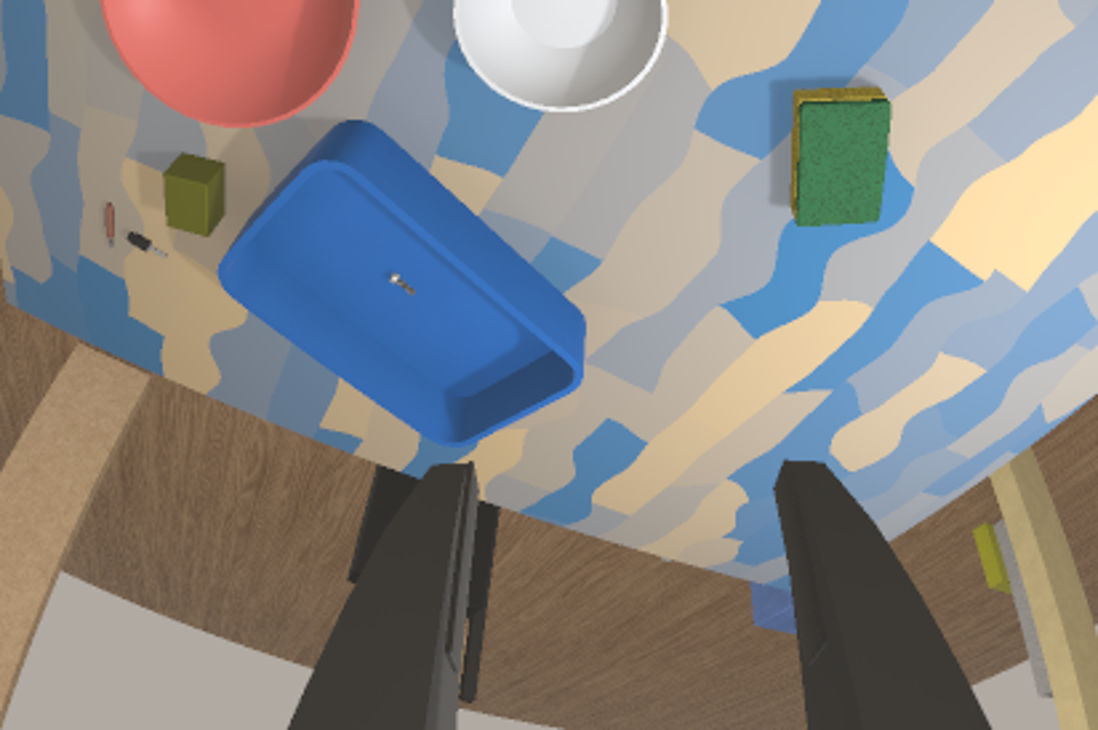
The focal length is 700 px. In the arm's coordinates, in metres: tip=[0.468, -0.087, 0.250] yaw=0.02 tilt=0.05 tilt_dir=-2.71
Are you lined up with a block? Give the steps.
Block: pixel (193, 193)
Where the gripper would land: (623, 8)
Gap right in the picture ≈ -0.292 m
Gap up in the picture ≈ -0.106 m
Picture right, in the arm's axes = (cos(yaw), sin(yaw)) = (cos(0.02), sin(0.02)) = (1.000, 0.020)
Picture up, in the arm's axes = (-sin(yaw), cos(yaw)) = (-0.020, 1.000)
Move = gap right * picture right + gap up * picture up = -0.292 * (1.000, 0.020) + (-0.106) * (-0.020, 1.000) = (-0.290, -0.112) m
New position = tip + move = (0.468, -0.087) + (-0.290, -0.112) = (0.178, -0.199) m
Distance to move = sqrt((-0.290)^2 + (-0.112)^2) = 0.311 m
Lined up (within 0.02 m)? 0.311 >= 0.02, so no
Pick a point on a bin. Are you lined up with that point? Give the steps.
Bin: pixel (393, 331)
Where the gripper would land: (623, 8)
Gap right in the picture ≈ -0.176 m
Gap up in the picture ≈ -0.262 m
Picture right, in the arm's axes = (cos(yaw), sin(yaw)) = (cos(0.02), sin(0.02)) = (1.000, 0.020)
Picture up, in the arm's axes = (-sin(yaw), cos(yaw)) = (-0.020, 1.000)
Move = gap right * picture right + gap up * picture up = -0.176 * (1.000, 0.020) + (-0.262) * (-0.020, 1.000) = (-0.171, -0.266) m
New position = tip + move = (0.468, -0.087) + (-0.171, -0.266) = (0.297, -0.353) m
Distance to move = sqrt((-0.171)^2 + (-0.266)^2) = 0.316 m
Lined up (within 0.02 m)? 0.316 >= 0.02, so no
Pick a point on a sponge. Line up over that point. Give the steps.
Sponge: pixel (838, 155)
Where the gripper would land: (623, 8)
Gap right in the picture ≈ 0.134 m
Gap up in the picture ≈ -0.079 m
Picture right, in the arm's axes = (cos(yaw), sin(yaw)) = (cos(0.02), sin(0.02)) = (1.000, 0.020)
Picture up, in the arm's axes = (-sin(yaw), cos(yaw)) = (-0.020, 1.000)
Move = gap right * picture right + gap up * picture up = 0.134 * (1.000, 0.020) + (-0.079) * (-0.020, 1.000) = (0.136, -0.076) m
New position = tip + move = (0.468, -0.087) + (0.136, -0.076) = (0.604, -0.163) m
Distance to move = sqrt(0.136^2 + (-0.076)^2) = 0.156 m
Already lined up (within 0.02 m)? 0.156 >= 0.02, so no
